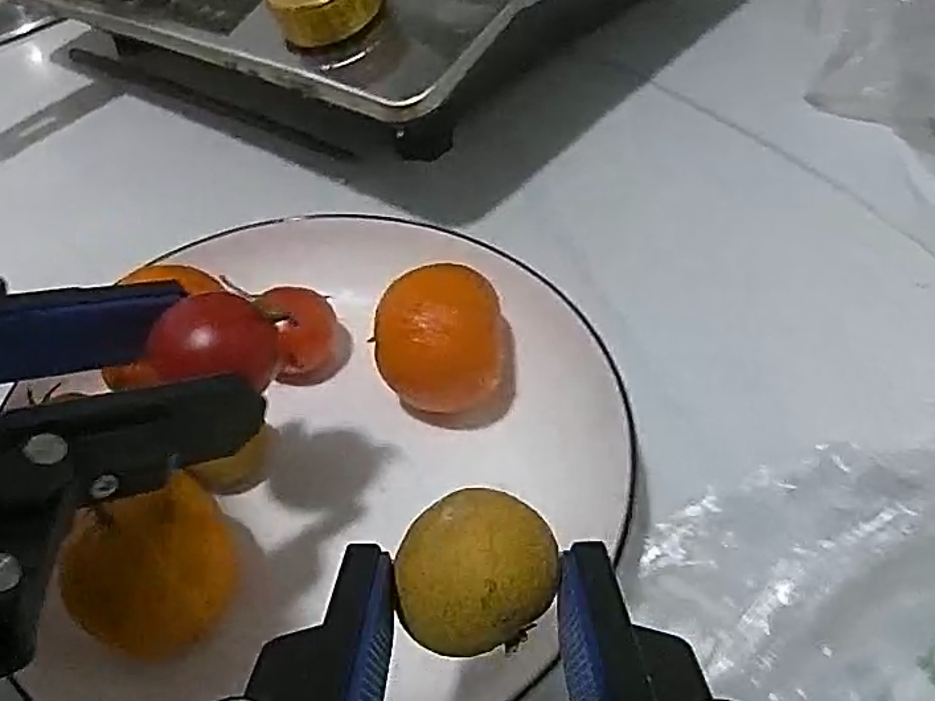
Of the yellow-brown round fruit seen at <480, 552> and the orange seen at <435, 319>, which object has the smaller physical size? yellow-brown round fruit
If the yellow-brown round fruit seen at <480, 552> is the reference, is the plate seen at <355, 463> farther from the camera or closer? farther
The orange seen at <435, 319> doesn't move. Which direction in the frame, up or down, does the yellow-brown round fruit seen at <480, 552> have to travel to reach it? up
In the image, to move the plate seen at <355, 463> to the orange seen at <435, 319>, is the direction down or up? up
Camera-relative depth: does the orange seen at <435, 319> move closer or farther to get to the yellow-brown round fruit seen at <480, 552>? closer
